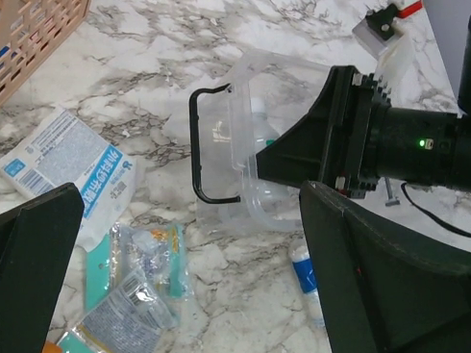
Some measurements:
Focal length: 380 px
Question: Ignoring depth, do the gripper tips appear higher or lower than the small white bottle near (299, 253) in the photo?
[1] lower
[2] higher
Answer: [2] higher

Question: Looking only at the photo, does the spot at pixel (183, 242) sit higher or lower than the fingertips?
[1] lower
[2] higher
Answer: [1] lower

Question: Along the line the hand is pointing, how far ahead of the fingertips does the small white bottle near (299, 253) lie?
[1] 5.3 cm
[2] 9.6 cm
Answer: [2] 9.6 cm

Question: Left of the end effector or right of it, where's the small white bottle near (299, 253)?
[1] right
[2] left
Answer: [1] right

